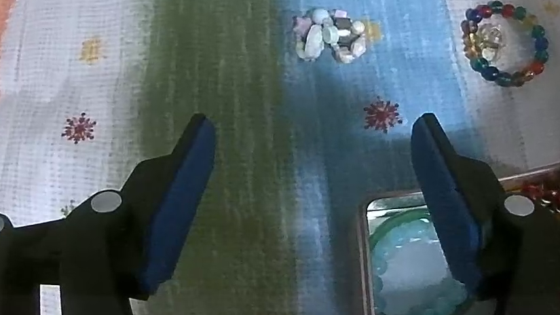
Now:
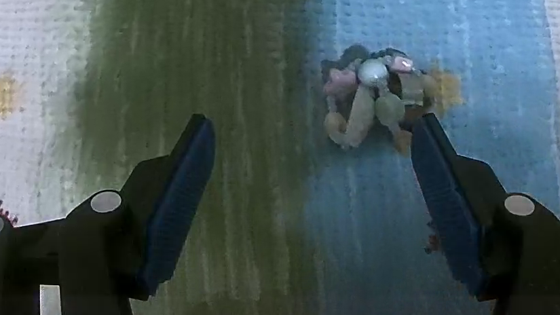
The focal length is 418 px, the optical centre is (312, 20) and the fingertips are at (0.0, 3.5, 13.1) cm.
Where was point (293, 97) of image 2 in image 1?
[275, 37]
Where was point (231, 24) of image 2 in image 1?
[239, 2]
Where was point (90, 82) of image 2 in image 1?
[154, 35]
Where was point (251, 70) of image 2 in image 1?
[250, 25]
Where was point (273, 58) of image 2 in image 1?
[263, 16]
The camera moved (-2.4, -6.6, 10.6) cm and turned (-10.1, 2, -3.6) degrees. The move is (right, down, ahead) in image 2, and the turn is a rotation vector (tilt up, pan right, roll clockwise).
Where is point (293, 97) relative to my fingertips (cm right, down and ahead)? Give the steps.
Match in image 1: (275, 37)
Lens distortion: small
With the camera's turn undone = (275, 37) rotated by (10.1, -2, 3.6) degrees = (261, -40)
Parallax in y = -40 − 97 = -137 px
Pixels from centre = -40 − 20 = -60 px
Depth = (focal length × move down − pixels from centre × move ahead) ÷ parallax = (418 × (-6.6) − (-60) × 10.6) ÷ (-137) = (-2758.8 − (-636)) ÷ (-137) = -2122.8 ÷ (-137) = 15.5 cm
Right of the camera = (x − centre x) × depth ÷ focal length = (293 − 312) × 15.5 ÷ 418 = -0.7 cm
Down from the camera = (y − centre y) × depth ÷ focal length = (97 − 20) × 15.5 ÷ 418 = 2.9 cm
Offset = (right, down, depth) − fingertips = (-0.7, 2.9, 15.5) − (0.0, 3.5, 13.1) = (-0.7, -0.6, 2.4) cm
Is that point where the fingertips would close? no
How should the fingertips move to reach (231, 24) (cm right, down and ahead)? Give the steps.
Match in image 1: (239, 2)
Lens distortion: small
With the camera's turn undone = (239, 2) rotated by (10.1, -2, 3.6) degrees = (226, -79)
Parallax in y = -79 − 24 = -103 px
Pixels from centre = -79 − 20 = -99 px
Depth = (focal length × move down − pixels from centre × move ahead) ÷ parallax = (418 × (-6.6) − (-99) × 10.6) ÷ (-103) = (-2758.8 − (-1049.4)) ÷ (-103) = -1709.4 ÷ (-103) = 16.6 cm
Right of the camera = (x − centre x) × depth ÷ focal length = (231 − 312) × 16.6 ÷ 418 = -3.2 cm
Down from the camera = (y − centre y) × depth ÷ focal length = (24 − 20) × 16.6 ÷ 418 = 0.2 cm
Offset = (right, down, depth) − fingertips = (-3.2, 0.2, 16.6) − (0.0, 3.5, 13.1) = (-3.2, -3.3, 3.5) cm
Is that point where the fingertips would close? no
